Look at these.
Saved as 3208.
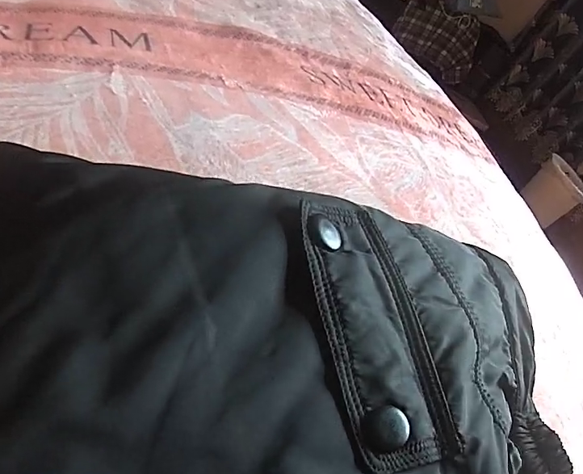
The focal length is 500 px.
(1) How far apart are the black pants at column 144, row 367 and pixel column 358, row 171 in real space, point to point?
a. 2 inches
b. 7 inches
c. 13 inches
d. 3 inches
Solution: c. 13 inches
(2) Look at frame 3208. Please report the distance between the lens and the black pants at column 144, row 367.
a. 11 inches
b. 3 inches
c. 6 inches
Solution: c. 6 inches
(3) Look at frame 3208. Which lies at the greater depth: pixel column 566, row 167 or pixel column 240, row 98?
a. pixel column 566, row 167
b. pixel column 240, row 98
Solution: a. pixel column 566, row 167
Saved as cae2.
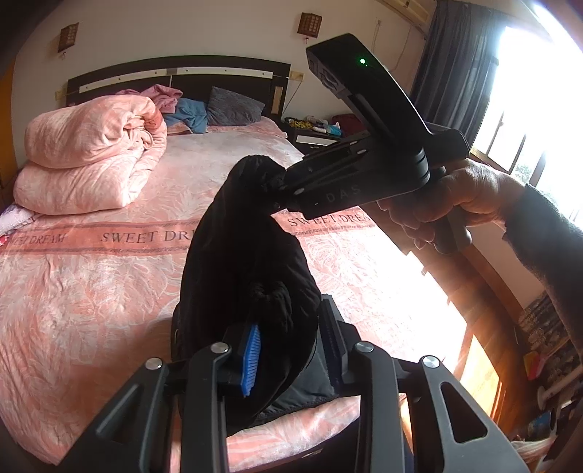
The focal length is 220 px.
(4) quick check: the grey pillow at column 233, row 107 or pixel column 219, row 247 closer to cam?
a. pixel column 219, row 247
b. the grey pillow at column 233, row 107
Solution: a. pixel column 219, row 247
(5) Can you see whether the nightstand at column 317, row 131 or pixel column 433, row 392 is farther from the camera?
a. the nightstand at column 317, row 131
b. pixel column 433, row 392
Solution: a. the nightstand at column 317, row 131
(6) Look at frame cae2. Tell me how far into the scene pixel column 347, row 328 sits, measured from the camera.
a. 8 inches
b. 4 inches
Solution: b. 4 inches
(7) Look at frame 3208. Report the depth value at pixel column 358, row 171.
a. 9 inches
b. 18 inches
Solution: b. 18 inches
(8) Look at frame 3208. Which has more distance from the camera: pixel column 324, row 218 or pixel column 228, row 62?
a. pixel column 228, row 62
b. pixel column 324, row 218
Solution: a. pixel column 228, row 62
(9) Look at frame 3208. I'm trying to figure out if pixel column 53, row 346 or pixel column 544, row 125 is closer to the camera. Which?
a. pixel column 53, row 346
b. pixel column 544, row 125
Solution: a. pixel column 53, row 346
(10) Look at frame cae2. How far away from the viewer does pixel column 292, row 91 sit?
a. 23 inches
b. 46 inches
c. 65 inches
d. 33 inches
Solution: c. 65 inches
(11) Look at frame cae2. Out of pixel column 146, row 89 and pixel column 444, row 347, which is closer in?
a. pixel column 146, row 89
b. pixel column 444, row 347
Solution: b. pixel column 444, row 347
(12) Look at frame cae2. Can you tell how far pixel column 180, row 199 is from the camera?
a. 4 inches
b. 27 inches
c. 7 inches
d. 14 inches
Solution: b. 27 inches
